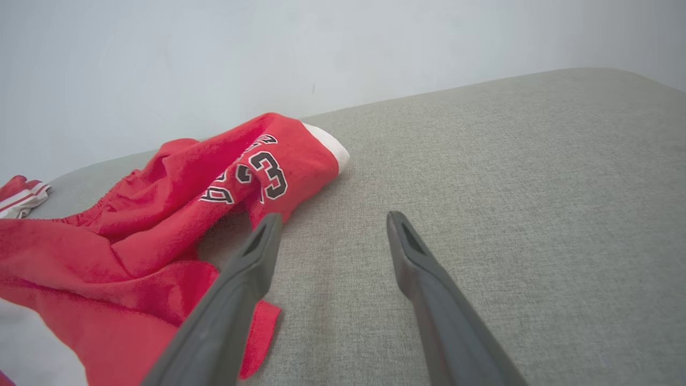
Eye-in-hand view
Q1. which is nearer, the surface at <459, 17> or the surface at <199, 257>
A1. the surface at <199, 257>

Q2. dist the surface at <521, 109> to the surface at <459, 17>, in m? No need to be exact.
A2. 0.29 meters

Q3. The surface at <521, 109> or the surface at <210, 260>: which one is nearer the camera?
A3. the surface at <210, 260>

Q4. How far is the surface at <275, 173> to the surface at <210, 260>, in m? No need to be exact.
A4. 0.09 meters

Q5. What's the camera depth reading for the surface at <486, 296>, in m? No need to be exact.
A5. 0.14 meters

Q6. Which object, the surface at <275, 173> or the surface at <508, 293>, has more distance to the camera?
A6. the surface at <275, 173>

Q7. Distance from the surface at <508, 293> to the surface at <199, 257>, in m? No need to be exact.
A7. 0.21 meters

